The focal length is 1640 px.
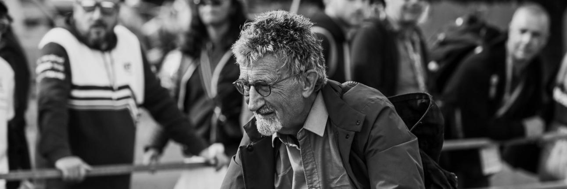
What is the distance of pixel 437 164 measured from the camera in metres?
6.73

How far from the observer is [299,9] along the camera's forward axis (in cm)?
1867

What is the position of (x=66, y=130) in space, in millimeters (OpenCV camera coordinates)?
(-1277, 210, 9695)

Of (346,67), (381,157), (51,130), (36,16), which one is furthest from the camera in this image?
(36,16)

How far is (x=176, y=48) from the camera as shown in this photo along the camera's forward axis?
655 inches

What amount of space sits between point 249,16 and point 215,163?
2.23 meters

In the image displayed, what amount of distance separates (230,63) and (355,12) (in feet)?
3.66

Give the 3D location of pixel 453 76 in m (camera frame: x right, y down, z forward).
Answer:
(1.43, -0.15, 13.82)

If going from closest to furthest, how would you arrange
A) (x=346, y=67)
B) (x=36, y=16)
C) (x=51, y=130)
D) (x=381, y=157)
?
(x=381, y=157) < (x=51, y=130) < (x=346, y=67) < (x=36, y=16)

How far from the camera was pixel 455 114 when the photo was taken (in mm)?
13516

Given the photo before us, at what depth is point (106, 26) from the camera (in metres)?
10.3

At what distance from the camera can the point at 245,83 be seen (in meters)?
6.56

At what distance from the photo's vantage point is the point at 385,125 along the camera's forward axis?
6230 mm

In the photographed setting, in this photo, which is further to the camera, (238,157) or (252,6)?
(252,6)

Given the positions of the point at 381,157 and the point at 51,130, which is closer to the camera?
the point at 381,157

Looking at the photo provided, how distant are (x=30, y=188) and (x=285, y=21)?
4338 millimetres

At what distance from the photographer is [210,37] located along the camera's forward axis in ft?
42.1

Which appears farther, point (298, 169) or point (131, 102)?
point (131, 102)

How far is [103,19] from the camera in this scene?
33.8ft

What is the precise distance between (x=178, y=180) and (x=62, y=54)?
269 centimetres

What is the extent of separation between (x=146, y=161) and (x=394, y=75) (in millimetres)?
1975

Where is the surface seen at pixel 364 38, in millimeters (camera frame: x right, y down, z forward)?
(604, -417, 12203)

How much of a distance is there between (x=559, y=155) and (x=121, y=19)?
7.45 m
